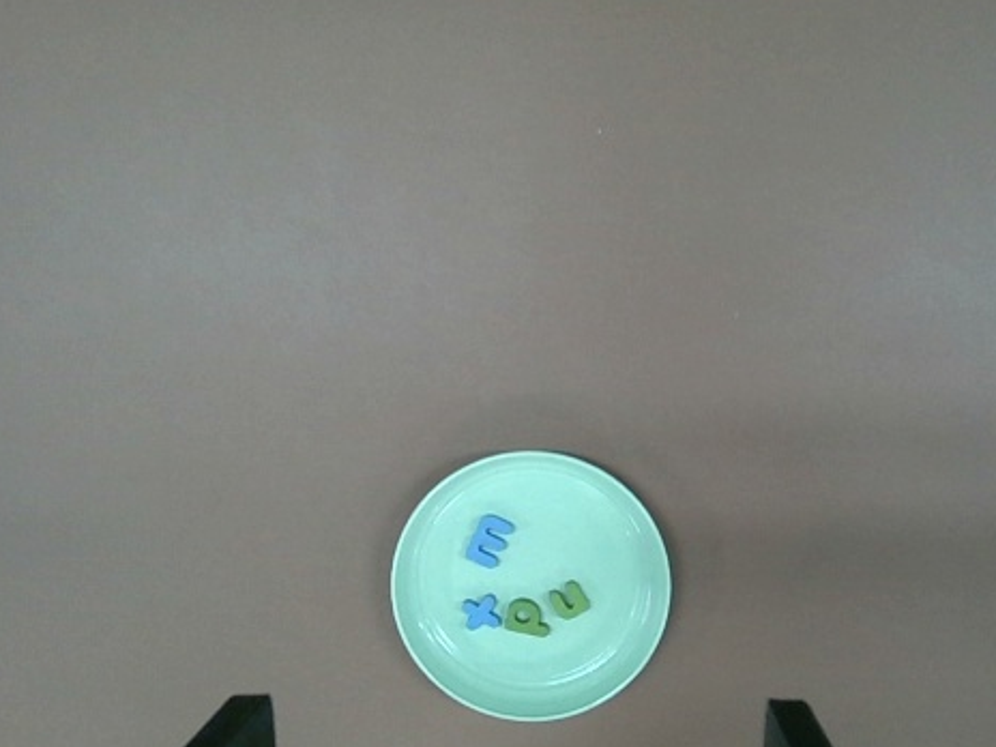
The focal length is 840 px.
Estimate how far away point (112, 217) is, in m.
0.58
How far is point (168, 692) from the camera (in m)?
0.63
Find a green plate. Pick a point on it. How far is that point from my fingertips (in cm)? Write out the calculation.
Where the fingertips would meet: at (519, 746), depth ≈ 16.4 cm
Green plate: at (529, 563), depth ≈ 61.3 cm
Forward = object depth − fingertip depth = 61.3 − 16.4 = 44.9 cm
Right of the fingertips ≈ -2.1 cm
Down from the fingertips ≈ 3.4 cm
Distance = √(forward² + right² + down²) = √(44.9² + (-2.1)² + 3.4²) = 45.1 cm
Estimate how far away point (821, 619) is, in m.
0.62
